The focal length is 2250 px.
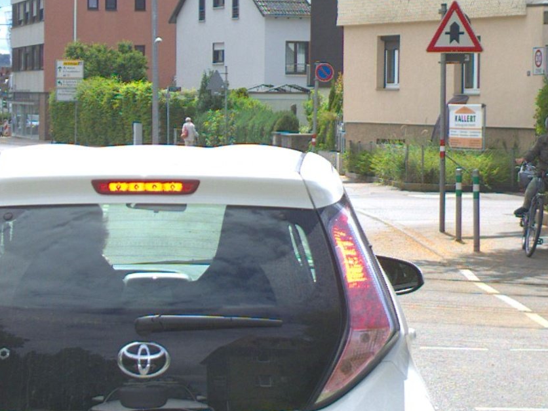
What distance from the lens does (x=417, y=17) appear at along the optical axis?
56.4 metres

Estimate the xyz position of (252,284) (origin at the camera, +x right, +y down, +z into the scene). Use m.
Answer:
(-0.06, 0.21, 5.97)

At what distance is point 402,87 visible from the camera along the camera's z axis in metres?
57.7

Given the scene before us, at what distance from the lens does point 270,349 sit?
5886 mm

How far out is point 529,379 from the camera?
48.5ft

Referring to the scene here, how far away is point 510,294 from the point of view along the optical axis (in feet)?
74.3

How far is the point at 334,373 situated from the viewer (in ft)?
19.4

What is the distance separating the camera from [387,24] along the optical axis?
58.1m

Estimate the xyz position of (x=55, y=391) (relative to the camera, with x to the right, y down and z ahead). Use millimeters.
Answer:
(-574, 485, 5897)

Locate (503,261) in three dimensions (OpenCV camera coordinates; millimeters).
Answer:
(2692, 644, 26361)

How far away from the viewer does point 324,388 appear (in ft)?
19.3

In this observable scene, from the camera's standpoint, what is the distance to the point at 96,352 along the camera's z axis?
19.4ft
